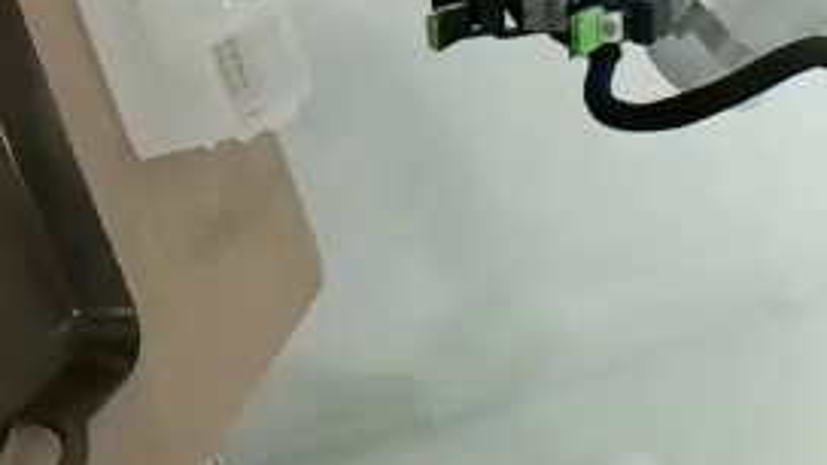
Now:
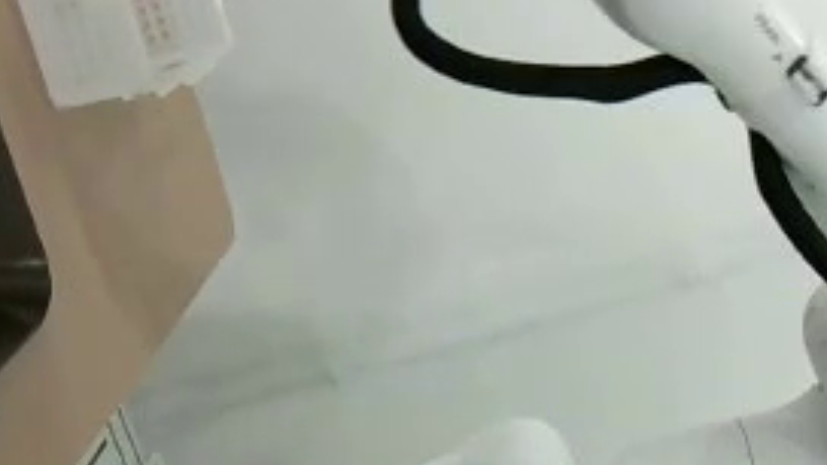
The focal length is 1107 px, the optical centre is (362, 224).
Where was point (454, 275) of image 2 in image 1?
[548, 311]
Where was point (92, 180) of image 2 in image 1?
[179, 229]
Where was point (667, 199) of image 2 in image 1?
[757, 224]
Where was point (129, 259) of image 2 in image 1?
[218, 307]
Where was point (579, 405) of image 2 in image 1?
[678, 436]
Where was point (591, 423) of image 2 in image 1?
[691, 454]
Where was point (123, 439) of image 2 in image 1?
out of view
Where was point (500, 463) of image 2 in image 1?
out of view
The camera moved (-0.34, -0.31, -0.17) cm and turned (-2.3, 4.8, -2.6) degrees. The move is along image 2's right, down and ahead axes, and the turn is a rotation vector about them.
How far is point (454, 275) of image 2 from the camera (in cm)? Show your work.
Match in image 1: (548, 311)
Lens distortion: small
Corrected for the turn = (548, 311) rotated by (2.3, -4.8, 2.6) degrees = (450, 272)
Disparity in x = 450 - 454 = -4 px, too small to triangulate
Depth by eye: about 181.6 cm
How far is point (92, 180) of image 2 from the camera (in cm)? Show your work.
Match in image 1: (179, 229)
Lens distortion: small
Corrected for the turn = (179, 229) rotated by (2.3, -4.8, 2.6) degrees = (83, 174)
Disparity in x = 83 - 92 = -9 px, too small to triangulate
Depth by eye: about 71.2 cm
